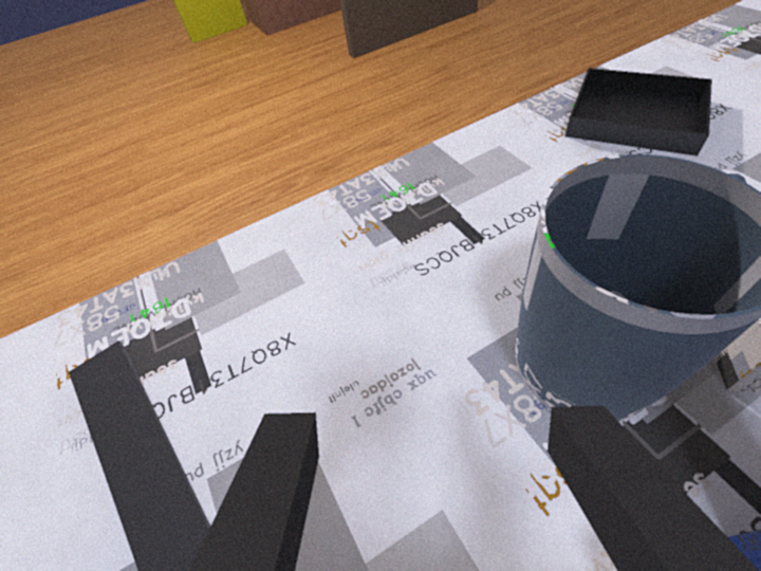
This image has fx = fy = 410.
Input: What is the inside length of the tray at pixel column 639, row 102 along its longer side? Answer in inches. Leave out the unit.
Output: 3.5
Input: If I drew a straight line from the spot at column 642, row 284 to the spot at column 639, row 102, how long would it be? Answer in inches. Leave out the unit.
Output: 9.1
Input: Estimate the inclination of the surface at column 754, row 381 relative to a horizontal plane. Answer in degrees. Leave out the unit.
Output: 90
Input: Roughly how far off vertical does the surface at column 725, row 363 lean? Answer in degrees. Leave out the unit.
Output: 0
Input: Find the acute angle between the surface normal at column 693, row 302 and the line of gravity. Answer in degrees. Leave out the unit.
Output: 87
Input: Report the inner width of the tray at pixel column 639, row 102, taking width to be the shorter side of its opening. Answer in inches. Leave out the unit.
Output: 3.1
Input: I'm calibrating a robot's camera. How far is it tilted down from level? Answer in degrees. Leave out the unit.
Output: 52
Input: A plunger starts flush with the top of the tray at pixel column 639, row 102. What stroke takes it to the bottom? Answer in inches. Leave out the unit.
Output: 0.6
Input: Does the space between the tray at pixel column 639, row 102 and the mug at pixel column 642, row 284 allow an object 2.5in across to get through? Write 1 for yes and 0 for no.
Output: 1
